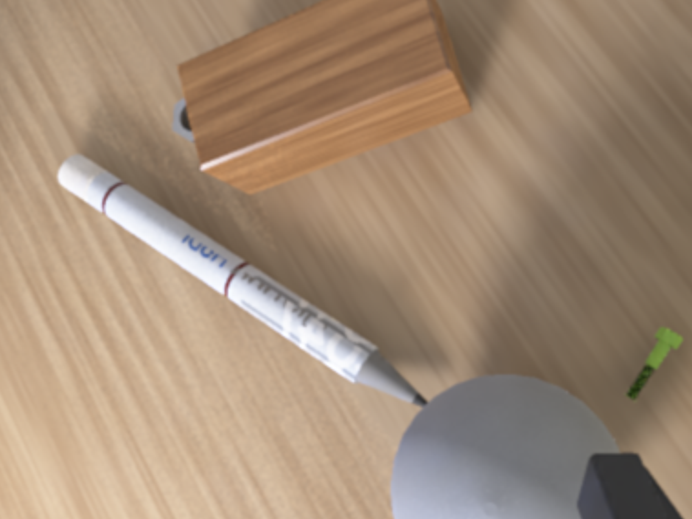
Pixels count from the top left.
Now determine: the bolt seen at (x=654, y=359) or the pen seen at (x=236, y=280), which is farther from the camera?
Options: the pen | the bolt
the pen

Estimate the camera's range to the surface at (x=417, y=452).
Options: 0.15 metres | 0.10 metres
0.15 metres

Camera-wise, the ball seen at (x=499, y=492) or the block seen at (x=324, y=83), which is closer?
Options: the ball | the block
the ball

